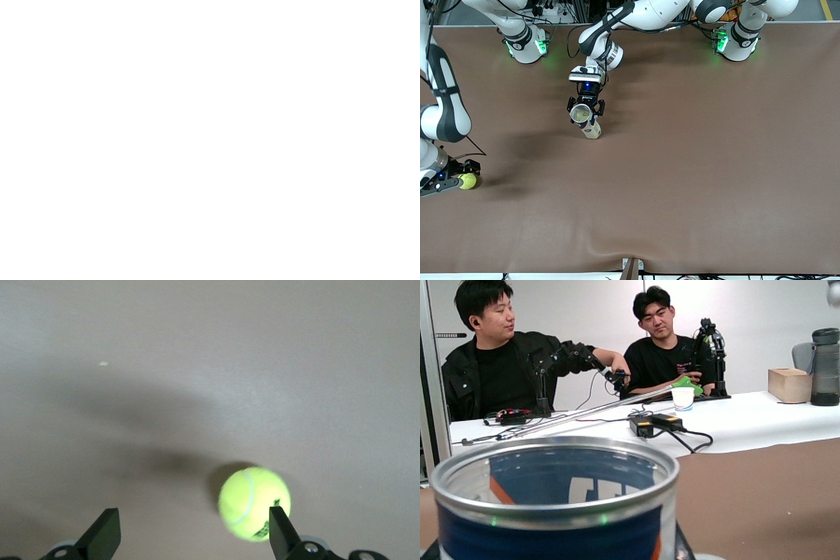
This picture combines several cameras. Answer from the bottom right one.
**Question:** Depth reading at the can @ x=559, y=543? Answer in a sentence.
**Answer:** The depth is 9.3 cm.

